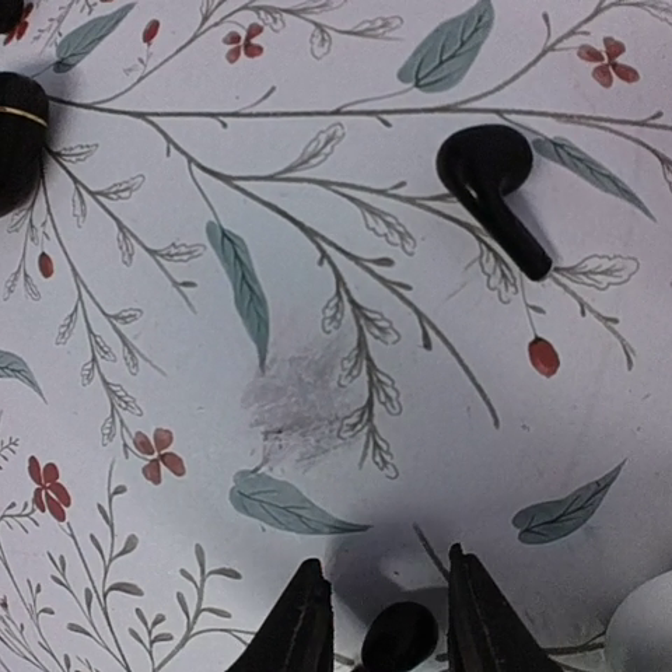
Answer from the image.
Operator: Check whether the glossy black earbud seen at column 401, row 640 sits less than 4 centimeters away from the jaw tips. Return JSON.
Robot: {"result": true}
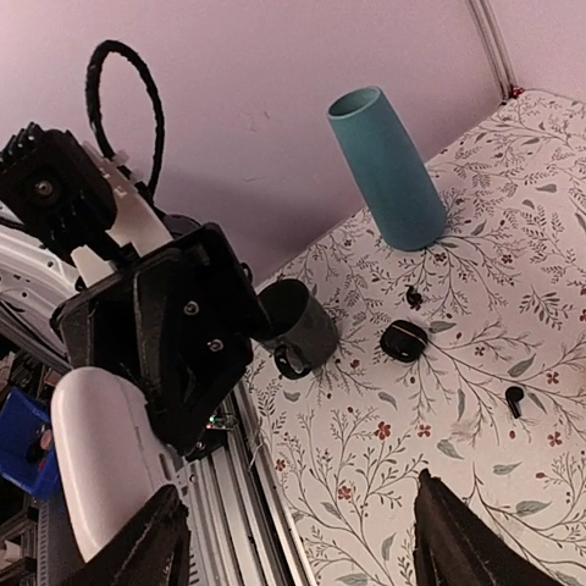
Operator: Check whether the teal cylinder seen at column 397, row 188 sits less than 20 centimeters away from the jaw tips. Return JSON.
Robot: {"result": false}
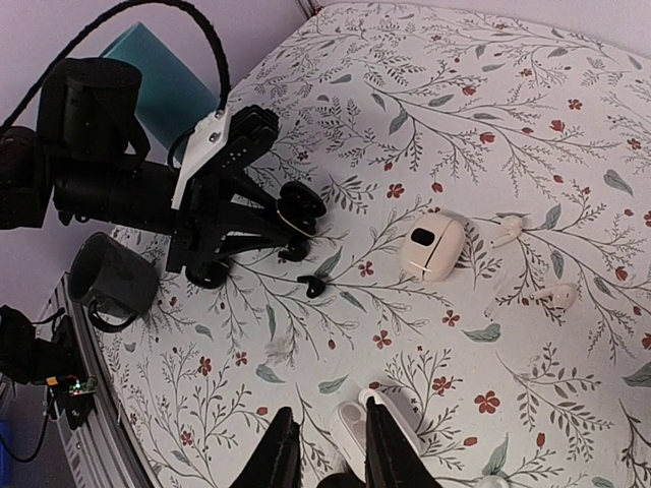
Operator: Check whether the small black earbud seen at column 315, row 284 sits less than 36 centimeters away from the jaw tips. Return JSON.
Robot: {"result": true}
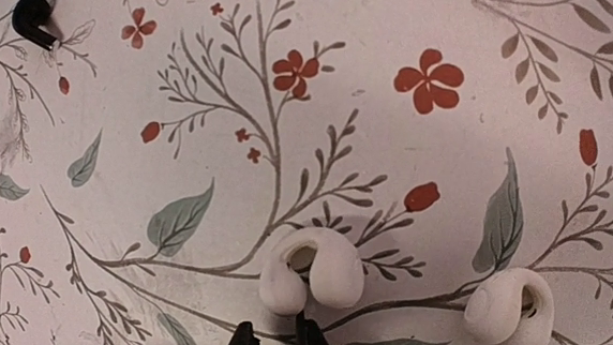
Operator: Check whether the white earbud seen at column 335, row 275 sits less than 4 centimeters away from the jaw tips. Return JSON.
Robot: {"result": true}
